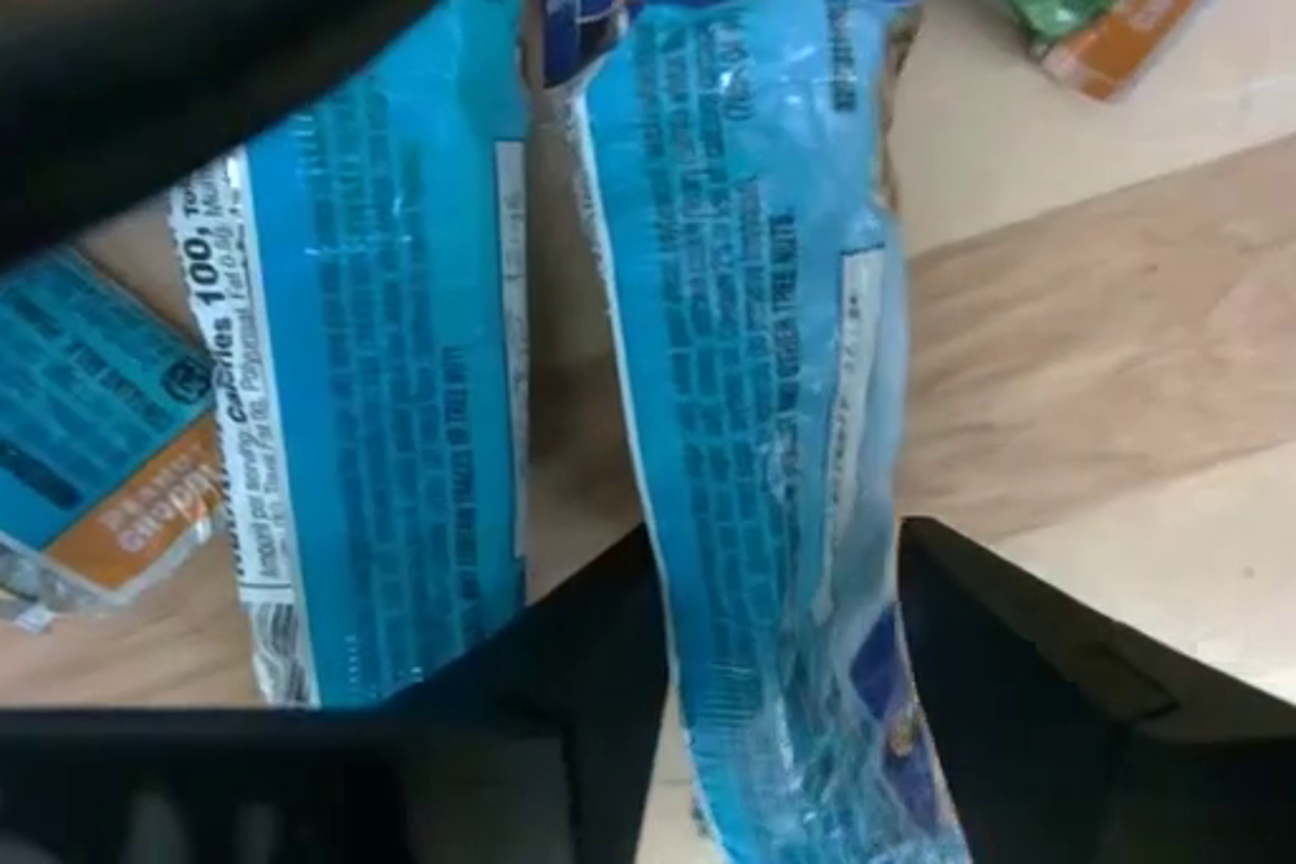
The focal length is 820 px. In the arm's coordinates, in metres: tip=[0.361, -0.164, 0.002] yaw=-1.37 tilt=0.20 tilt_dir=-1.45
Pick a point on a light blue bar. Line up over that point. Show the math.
Light blue bar: pixel (751, 334)
Where the gripper would land: (794, 560)
Gap right in the picture ≈ -0.011 m
Gap up in the picture ≈ 0.037 m
Picture right, in the arm's axes = (cos(yaw), sin(yaw)) = (cos(-1.37), sin(-1.37)) = (0.199, -0.980)
Picture up, in the arm's axes = (-sin(yaw), cos(yaw)) = (0.980, 0.199)
Move = gap right × picture right + gap up × picture up = -0.011 × (0.199, -0.980) + 0.037 × (0.980, 0.199) = (0.034, 0.018) m
Goal = tip + move = (0.361, -0.164) + (0.034, 0.018) = (0.395, -0.146) m
Distance to move = √(0.034² + 0.018²) = 0.038 m
Lined up before moving (within 0.02 m)? 0.038 ≥ 0.02, so no
